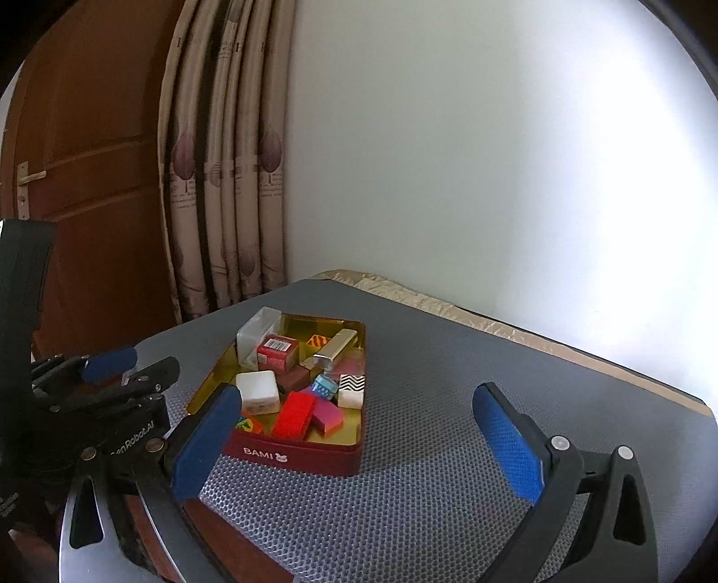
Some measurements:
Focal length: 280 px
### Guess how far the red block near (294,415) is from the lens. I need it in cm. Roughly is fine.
27 centimetres

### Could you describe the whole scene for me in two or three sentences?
A red container with a yellowish interior, filled with small colorful blocks and other items, sits on a gray textured surface. Black gripper fingers with blue pads reach in from the bottom of the view. Behind them are a pale wall, a patterned beige curtain and a brown wooden door.

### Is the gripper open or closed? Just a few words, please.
It is wide open.

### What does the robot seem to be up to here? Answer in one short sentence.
It seems to be picking up or sorting small objects in a container.

